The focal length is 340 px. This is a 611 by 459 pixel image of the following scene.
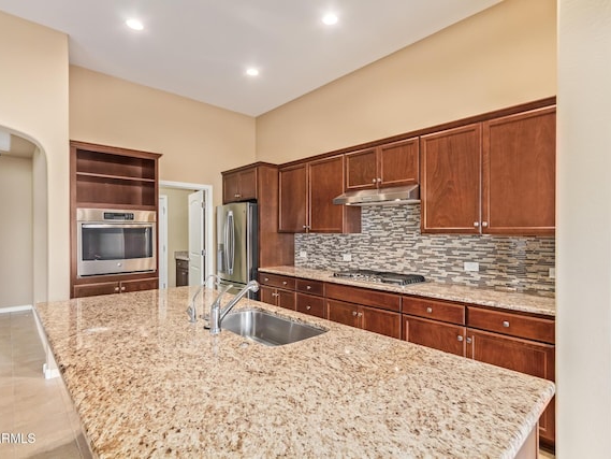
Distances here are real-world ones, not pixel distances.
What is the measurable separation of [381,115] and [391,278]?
73.8 inches

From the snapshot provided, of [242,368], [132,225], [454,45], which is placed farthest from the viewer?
[132,225]

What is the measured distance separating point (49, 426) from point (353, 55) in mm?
4256

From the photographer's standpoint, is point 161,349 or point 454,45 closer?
point 161,349

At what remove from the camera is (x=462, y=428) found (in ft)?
2.76

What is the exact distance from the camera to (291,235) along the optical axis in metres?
4.77

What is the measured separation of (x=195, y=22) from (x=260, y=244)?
251 cm

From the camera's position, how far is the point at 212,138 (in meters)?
5.02

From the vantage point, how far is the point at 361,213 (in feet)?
12.7

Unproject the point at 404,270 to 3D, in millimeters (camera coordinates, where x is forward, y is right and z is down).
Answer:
(3460, 1014, 419)

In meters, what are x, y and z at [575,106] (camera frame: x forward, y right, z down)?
(1.83, 1.46, -0.66)

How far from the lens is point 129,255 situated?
3851mm

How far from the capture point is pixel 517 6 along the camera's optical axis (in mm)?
2760

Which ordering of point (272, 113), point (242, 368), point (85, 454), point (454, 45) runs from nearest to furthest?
point (242, 368)
point (85, 454)
point (454, 45)
point (272, 113)

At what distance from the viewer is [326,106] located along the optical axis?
4.42m

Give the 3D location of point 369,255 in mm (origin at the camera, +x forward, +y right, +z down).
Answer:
(3803, 728, 291)

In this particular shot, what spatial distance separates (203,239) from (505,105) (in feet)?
13.4

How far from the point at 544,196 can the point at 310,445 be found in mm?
2328

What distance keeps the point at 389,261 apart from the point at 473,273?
87 cm

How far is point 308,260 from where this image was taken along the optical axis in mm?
4575

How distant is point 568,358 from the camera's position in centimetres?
185

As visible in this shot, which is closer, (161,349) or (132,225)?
(161,349)
